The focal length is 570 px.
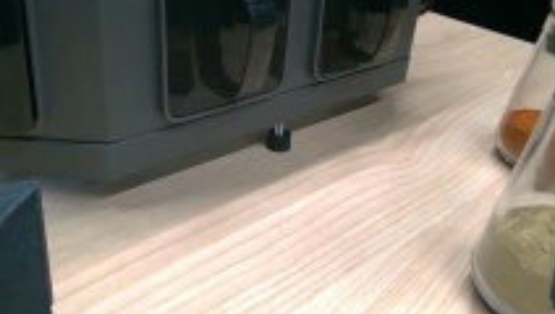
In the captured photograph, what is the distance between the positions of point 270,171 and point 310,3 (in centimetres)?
9.6

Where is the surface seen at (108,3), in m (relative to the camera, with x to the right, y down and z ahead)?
(-0.071, -0.064, 0.234)

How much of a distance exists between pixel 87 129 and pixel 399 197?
0.172 m

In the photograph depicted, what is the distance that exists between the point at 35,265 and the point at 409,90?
1.342 feet

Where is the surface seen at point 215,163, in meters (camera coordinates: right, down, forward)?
(-0.037, 0.004, 0.332)

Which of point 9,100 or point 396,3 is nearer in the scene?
point 9,100

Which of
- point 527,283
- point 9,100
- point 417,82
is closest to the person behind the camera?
point 527,283

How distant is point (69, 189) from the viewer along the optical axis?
29.3 centimetres

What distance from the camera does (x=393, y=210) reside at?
0.311 meters

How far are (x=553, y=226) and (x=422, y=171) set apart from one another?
0.445 feet

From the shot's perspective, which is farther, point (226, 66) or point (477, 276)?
point (226, 66)

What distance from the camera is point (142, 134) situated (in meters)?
0.274

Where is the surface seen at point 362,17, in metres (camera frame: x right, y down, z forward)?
(0.050, -0.083, 0.342)

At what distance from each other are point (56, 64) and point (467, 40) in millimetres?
472

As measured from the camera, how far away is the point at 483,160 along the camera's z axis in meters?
0.374

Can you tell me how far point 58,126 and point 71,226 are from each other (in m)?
0.048

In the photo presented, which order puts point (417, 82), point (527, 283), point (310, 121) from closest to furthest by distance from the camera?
point (527, 283) < point (310, 121) < point (417, 82)

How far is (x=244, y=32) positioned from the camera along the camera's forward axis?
0.876ft

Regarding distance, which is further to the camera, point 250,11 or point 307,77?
point 307,77

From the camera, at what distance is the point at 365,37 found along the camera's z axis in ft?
1.151

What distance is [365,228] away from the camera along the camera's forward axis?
29.3 cm

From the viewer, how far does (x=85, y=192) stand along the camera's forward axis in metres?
0.293

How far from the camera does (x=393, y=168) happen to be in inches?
13.84
